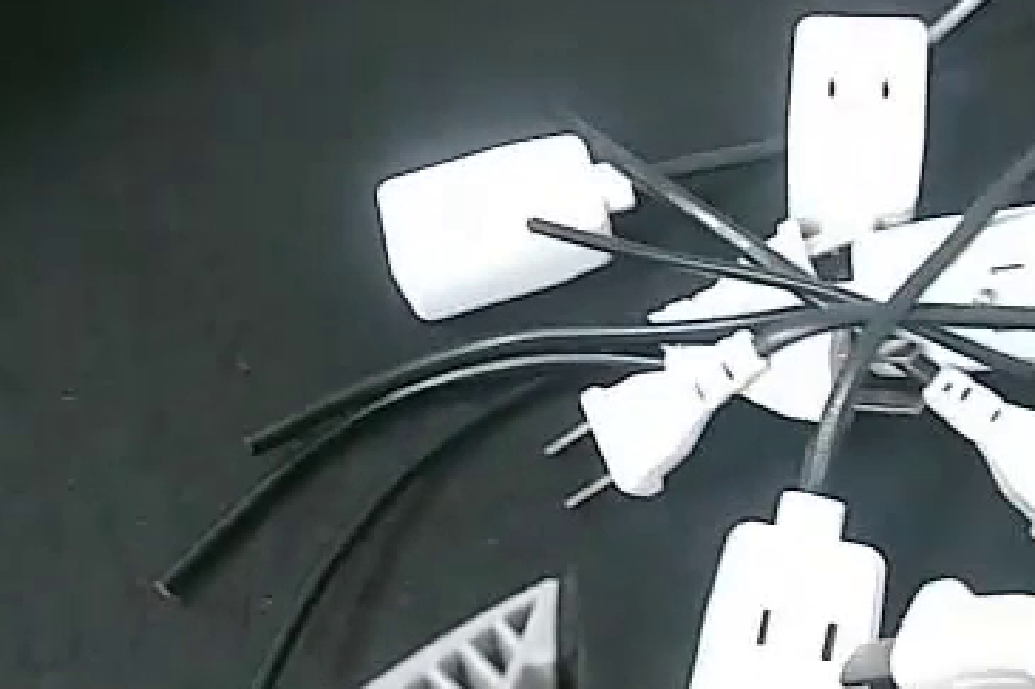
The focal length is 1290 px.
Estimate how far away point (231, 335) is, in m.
0.302
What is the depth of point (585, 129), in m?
0.303
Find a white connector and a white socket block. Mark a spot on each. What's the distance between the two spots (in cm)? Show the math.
White connector: at (647, 423), depth ≈ 26.0 cm
White socket block: at (463, 253), depth ≈ 28.3 cm
Difference in the image plane ≈ 5.5 cm
Depth difference = 28.3 - 26.0 = 2.3 cm
Straight-line distance = √(difference in the image plane² + depth difference²) = √(5.5² + 2.3²) = 6.0 cm
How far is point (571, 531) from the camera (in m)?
0.271
